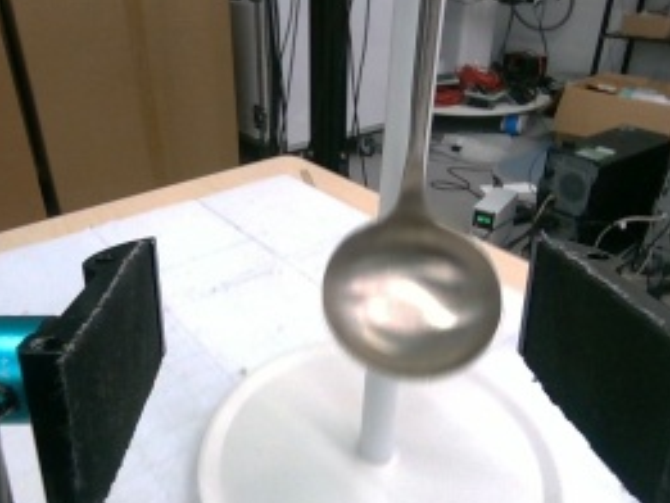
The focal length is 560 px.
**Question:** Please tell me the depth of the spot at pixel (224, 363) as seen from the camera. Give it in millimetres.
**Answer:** 410 millimetres

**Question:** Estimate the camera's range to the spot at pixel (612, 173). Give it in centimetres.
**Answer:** 158.2 centimetres

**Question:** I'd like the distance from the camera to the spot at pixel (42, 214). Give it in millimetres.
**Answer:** 1945 millimetres

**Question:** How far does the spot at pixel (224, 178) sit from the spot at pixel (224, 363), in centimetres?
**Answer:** 41.8 centimetres

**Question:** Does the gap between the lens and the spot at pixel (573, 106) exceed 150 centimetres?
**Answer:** yes

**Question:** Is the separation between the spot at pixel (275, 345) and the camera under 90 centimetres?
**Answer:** yes

